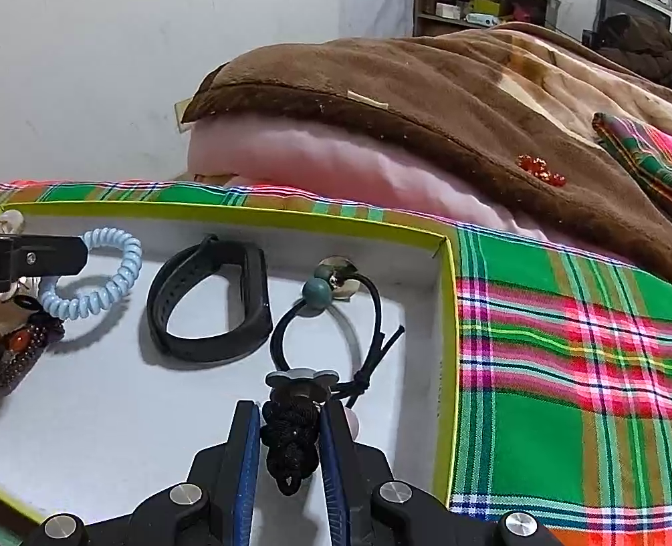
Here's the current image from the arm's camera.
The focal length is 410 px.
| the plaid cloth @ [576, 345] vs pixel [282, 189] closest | the plaid cloth @ [576, 345] |
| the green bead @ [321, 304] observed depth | 17.8 cm |
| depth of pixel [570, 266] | 21.4 cm |
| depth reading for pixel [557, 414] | 14.4 cm |
